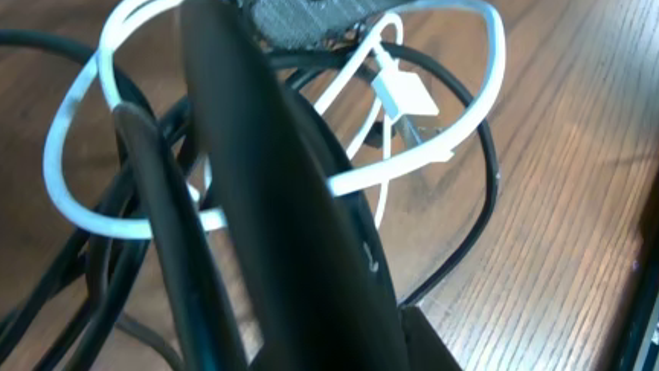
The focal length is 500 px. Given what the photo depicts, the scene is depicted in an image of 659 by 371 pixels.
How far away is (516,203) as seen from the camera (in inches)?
12.52

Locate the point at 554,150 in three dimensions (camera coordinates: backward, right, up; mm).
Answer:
(-333, 157, 24)

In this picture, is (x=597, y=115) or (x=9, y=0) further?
(x=597, y=115)

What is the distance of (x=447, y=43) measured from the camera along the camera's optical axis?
0.334 metres

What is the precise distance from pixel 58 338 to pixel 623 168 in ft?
1.188

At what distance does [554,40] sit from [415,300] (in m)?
0.221

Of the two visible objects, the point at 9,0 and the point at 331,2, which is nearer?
the point at 331,2

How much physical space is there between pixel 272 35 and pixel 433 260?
20.7 cm

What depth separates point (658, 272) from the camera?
1.032 ft

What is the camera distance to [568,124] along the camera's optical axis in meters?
0.340

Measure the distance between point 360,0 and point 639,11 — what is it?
0.364 m

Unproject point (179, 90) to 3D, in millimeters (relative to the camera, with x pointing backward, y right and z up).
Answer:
(-290, -86, 55)

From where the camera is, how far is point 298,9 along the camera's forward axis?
0.126 metres

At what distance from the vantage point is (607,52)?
0.362 metres

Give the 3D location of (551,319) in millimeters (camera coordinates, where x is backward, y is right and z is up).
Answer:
(-306, 140, -84)

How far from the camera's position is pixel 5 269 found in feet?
0.835

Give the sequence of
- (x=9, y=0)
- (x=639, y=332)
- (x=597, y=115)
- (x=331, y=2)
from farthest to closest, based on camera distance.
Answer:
(x=597, y=115)
(x=639, y=332)
(x=9, y=0)
(x=331, y=2)

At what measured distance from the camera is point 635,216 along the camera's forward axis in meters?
0.335

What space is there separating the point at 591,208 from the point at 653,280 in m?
0.060

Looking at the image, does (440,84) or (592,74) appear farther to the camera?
(592,74)

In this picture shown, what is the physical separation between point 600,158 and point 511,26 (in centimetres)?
11.4

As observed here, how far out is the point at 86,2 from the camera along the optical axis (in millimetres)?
290

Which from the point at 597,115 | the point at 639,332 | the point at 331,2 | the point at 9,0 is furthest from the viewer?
the point at 597,115
